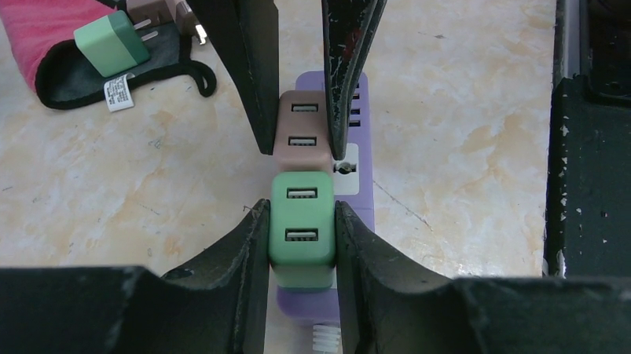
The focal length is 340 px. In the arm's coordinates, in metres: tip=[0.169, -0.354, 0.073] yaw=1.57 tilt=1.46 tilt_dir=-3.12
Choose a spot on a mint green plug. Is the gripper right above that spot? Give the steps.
Mint green plug: pixel (301, 246)
Spot straight below the gripper: (303, 209)
Error right in the image ≈ 0.002 m
Error up in the image ≈ -0.022 m
Image right, in the arm's axes = (cos(yaw), sin(yaw)) = (cos(1.57), sin(1.57)) = (0.001, 1.000)
Image up, in the arm's axes = (-sin(yaw), cos(yaw)) = (-1.000, 0.001)
Move = error right × image right + error up × image up = 0.002 × (0.001, 1.000) + (-0.022) × (-1.000, 0.001) = (0.022, 0.002) m
Target = tip + move = (0.169, -0.354) + (0.022, 0.002) = (0.191, -0.352) m
Length of the move = √(0.022² + 0.002²) = 0.022 m
Lined up (within 0.02 m)? 0.022 ≥ 0.02, so no
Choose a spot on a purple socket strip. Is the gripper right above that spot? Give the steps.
Purple socket strip: pixel (310, 307)
Spot straight below the gripper: (303, 209)
Error right in the image ≈ -0.001 m
Error up in the image ≈ -0.035 m
Image right, in the arm's axes = (cos(yaw), sin(yaw)) = (cos(1.57), sin(1.57)) = (0.001, 1.000)
Image up, in the arm's axes = (-sin(yaw), cos(yaw)) = (-1.000, 0.001)
Move = error right × image right + error up × image up = -0.001 × (0.001, 1.000) + (-0.035) × (-1.000, 0.001) = (0.035, -0.001) m
Target = tip + move = (0.169, -0.354) + (0.035, -0.001) = (0.204, -0.355) m
Length of the move = √(0.035² + (-0.001)²) = 0.035 m
Lined up (within 0.02 m)? 0.035 ≥ 0.02, so no
